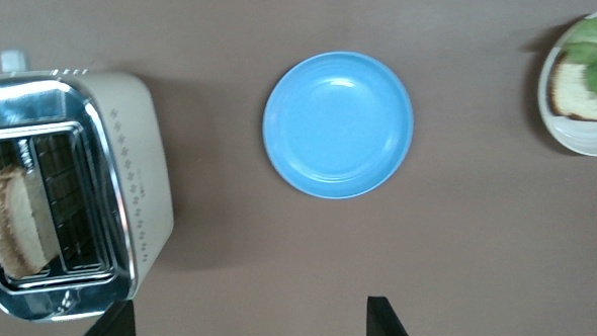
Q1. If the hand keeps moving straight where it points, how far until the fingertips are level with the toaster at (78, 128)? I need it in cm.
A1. Looks like 19.9 centimetres.

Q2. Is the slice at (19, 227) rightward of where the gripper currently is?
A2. no

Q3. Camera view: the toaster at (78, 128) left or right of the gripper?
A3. The answer is left.

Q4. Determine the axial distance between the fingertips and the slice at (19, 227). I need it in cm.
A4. 17.8 centimetres or so.

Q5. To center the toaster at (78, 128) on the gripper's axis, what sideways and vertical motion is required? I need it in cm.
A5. Go 17.3 centimetres to the left and 7.2 centimetres up.

